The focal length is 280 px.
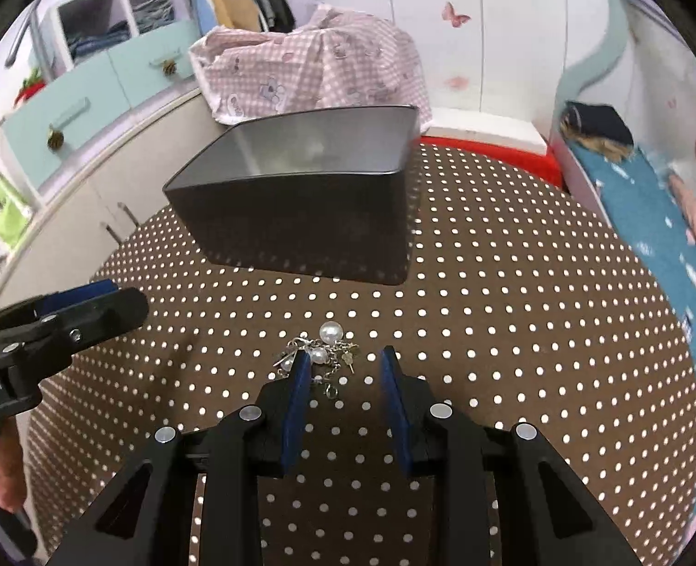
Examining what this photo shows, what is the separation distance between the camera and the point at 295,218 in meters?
0.13

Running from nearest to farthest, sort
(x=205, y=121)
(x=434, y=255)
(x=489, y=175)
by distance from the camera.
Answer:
(x=434, y=255) < (x=489, y=175) < (x=205, y=121)

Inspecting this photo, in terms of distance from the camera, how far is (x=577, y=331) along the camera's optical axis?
0.12 meters

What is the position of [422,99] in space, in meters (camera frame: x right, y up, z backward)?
(0.309, 0.758, -0.971)

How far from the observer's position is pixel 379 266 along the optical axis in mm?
145

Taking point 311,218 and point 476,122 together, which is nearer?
point 311,218

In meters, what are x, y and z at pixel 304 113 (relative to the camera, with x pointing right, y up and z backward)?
(-0.030, 0.121, -0.175)

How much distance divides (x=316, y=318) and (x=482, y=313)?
8.7 cm

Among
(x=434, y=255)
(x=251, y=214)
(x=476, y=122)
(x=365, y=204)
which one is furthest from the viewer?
(x=476, y=122)

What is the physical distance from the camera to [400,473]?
95mm

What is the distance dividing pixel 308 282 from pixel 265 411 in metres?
0.10

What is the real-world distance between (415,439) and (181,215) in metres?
0.17

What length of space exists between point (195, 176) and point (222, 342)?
0.320 feet

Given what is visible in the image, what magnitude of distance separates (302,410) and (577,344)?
13.8 centimetres

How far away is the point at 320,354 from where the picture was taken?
12.8 centimetres

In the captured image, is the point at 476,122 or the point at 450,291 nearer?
the point at 450,291

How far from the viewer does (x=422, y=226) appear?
17.9cm

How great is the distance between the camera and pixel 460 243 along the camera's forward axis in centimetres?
16.6

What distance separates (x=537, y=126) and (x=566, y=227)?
136.8 centimetres

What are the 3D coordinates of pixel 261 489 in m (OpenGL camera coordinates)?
(-0.038, -0.090, -0.096)

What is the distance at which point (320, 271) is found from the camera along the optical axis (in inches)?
6.40

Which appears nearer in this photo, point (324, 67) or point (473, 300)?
point (473, 300)

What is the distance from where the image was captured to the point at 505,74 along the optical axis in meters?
0.89
